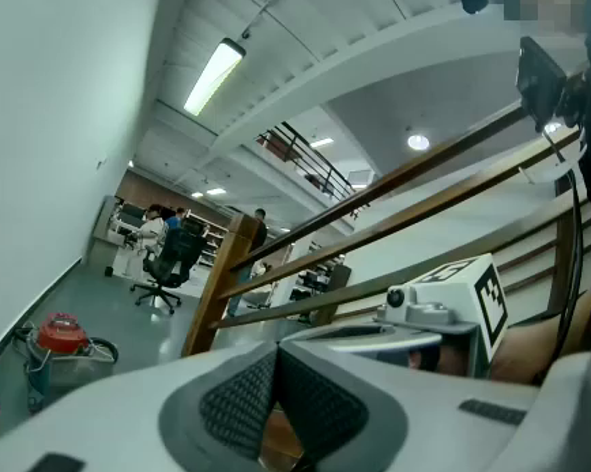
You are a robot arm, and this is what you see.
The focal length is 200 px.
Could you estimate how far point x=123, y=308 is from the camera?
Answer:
It's about 64.3 in away.
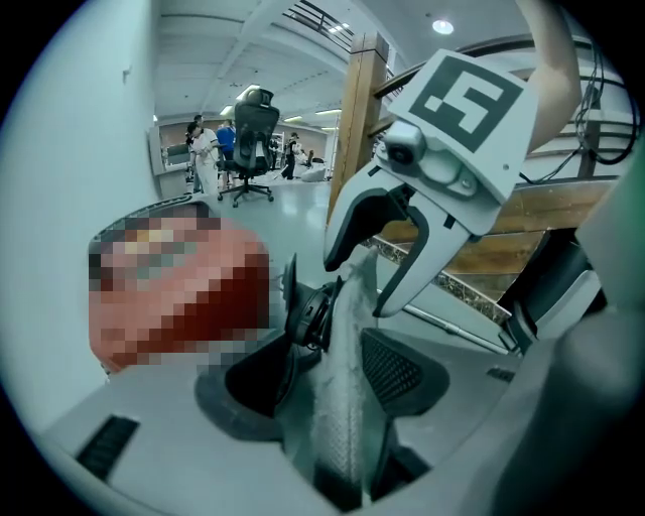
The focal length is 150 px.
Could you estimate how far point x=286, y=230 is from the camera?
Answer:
It's about 43.8 in away.
